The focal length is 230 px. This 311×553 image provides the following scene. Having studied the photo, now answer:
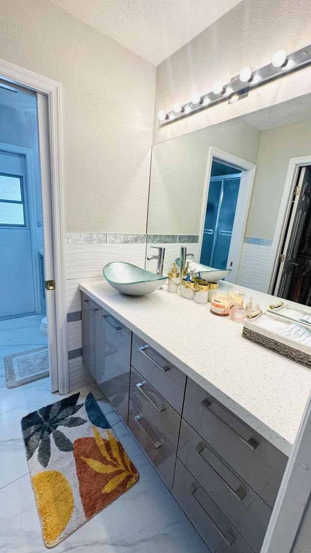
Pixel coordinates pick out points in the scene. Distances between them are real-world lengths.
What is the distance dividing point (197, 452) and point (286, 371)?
0.42 metres

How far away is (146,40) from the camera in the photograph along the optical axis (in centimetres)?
136

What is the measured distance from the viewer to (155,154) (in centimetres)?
170

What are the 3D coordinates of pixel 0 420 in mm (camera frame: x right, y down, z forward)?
(-989, 921, 1466)

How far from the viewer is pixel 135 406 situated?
1156 millimetres

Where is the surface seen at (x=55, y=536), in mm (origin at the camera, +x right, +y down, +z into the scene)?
(-419, 1091, 963)

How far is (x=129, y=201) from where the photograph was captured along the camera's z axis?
1.67 m

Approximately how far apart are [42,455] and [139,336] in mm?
961

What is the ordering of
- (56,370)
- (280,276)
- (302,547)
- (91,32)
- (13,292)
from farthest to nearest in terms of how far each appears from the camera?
(13,292) → (56,370) → (91,32) → (280,276) → (302,547)

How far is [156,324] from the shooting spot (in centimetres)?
104

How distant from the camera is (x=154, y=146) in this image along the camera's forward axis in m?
1.69

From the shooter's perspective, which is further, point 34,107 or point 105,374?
point 34,107

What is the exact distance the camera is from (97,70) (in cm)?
136

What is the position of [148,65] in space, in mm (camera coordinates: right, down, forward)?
(-44, -1427, 1550)

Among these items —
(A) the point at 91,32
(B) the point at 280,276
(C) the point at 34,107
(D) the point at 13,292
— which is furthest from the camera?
(D) the point at 13,292

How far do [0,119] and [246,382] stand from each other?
10.3ft

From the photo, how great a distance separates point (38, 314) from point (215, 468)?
9.26 feet

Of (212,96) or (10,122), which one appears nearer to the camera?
(212,96)

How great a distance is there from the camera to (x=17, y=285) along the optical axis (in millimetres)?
2789

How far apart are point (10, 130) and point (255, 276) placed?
9.29 ft

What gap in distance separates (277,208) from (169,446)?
3.79 feet

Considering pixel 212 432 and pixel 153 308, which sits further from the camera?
pixel 153 308

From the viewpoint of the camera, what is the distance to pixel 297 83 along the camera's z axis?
3.15 feet
